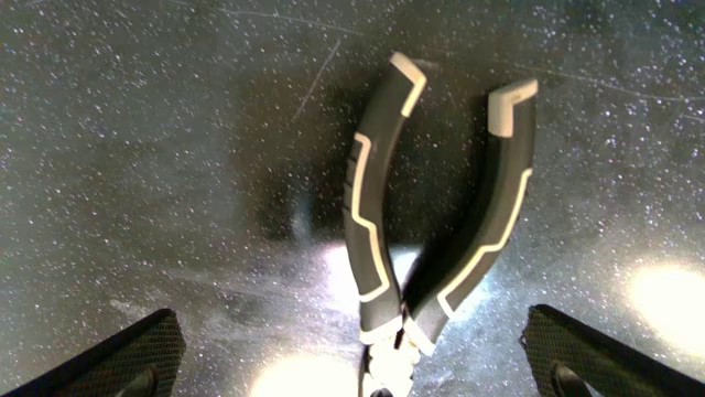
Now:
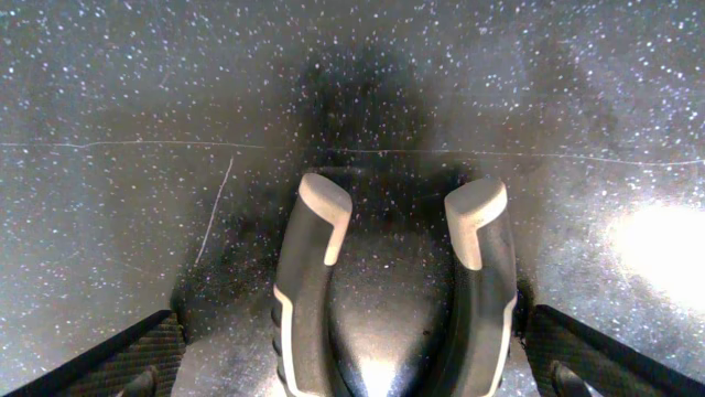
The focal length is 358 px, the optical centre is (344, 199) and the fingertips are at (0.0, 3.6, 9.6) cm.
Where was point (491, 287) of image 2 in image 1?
[516, 154]
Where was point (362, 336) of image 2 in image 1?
[405, 203]
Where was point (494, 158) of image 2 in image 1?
[529, 71]
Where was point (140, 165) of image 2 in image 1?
[271, 34]
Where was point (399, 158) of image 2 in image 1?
[461, 60]
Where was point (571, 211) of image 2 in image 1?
[580, 124]
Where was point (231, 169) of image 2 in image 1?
[337, 48]
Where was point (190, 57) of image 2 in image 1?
out of view
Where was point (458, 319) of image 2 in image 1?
[485, 185]
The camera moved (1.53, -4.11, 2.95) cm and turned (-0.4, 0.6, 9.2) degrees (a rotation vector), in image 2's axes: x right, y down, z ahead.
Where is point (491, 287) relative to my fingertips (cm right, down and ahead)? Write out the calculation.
Same point in image 1: (516, 154)
Lens distortion: small
Without the rotation = (516, 154) rotated by (0.4, -0.6, -9.2) degrees = (502, 125)
Parallax in y = 125 - 287 = -162 px
Pixels from centre = 125 - 199 = -74 px
Depth = (focal length * move down - pixels from centre * move ahead) / parallax = (358 * (-4.11) - (-74) * 2.95) / (-162) = (-1471.38 - (-218.3)) / (-162) = -1253.08 / (-162) = 7.7 cm
Right of the camera = (x - centre x) * depth / focal length = (491 - 344) * 7.7 / 358 = 3.2 cm
Down from the camera = (y - centre y) * depth / focal length = (287 - 199) * 7.7 / 358 = 1.9 cm
From the fingertips = (right, down, depth) - fingertips = (3.2, 1.9, 7.7) - (0.0, 3.6, 9.6) = (3.2, -1.7, -1.9) cm
Between the fingers? no
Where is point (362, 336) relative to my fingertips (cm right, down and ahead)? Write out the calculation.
Same point in image 1: (405, 203)
Lens distortion: small
Without the rotation = (405, 203) rotated by (0.4, -0.6, -9.2) degrees = (401, 191)
Parallax in y = 191 - 336 = -145 px
Pixels from centre = 191 - 199 = -8 px
Depth = (focal length * move down - pixels from centre * move ahead) / parallax = (358 * (-4.11) - (-8) * 2.95) / (-145) = (-1471.38 - (-23.6)) / (-145) = -1447.78 / (-145) = 10.0 cm
Right of the camera = (x - centre x) * depth / focal length = (362 - 344) * 10.0 / 358 = 0.5 cm
Down from the camera = (y - centre y) * depth / focal length = (336 - 199) * 10.0 / 358 = 3.8 cm
From the fingertips = (right, down, depth) - fingertips = (0.5, 3.8, 10.0) - (0.0, 3.6, 9.6) = (0.5, 0.2, 0.4) cm
Between the fingers? yes
